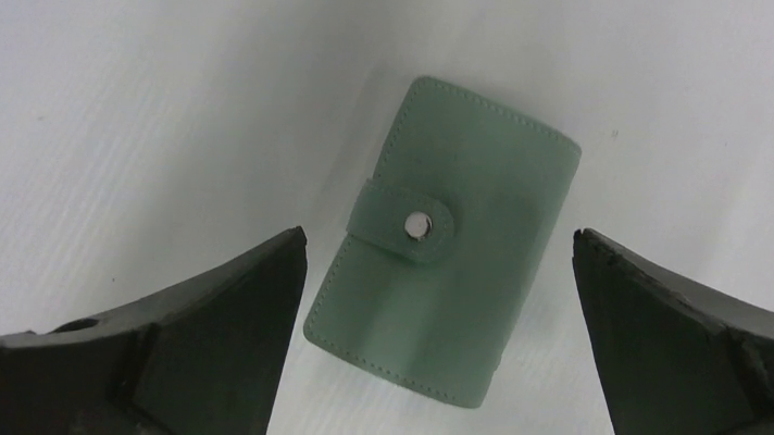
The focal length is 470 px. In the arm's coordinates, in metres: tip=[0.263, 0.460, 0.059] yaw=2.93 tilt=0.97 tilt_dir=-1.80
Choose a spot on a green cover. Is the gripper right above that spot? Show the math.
Green cover: pixel (417, 301)
Going straight down, the gripper lands at: (434, 227)
Error right in the image ~ -0.006 m
Error up in the image ~ -0.025 m
Image right, in the arm's axes = (cos(yaw), sin(yaw)) = (cos(2.93), sin(2.93)) = (-0.978, 0.210)
Image up, in the arm's axes = (-sin(yaw), cos(yaw)) = (-0.210, -0.978)
Move = error right * image right + error up * image up = -0.006 * (-0.978, 0.210) + (-0.025) * (-0.210, -0.978) = (0.011, 0.023) m
Target = tip + move = (0.263, 0.460) + (0.011, 0.023) = (0.274, 0.483) m
Distance to move = sqrt(0.011**2 + 0.023**2) = 0.025 m
Lined up (within 0.02 m)? 0.025 >= 0.02, so no
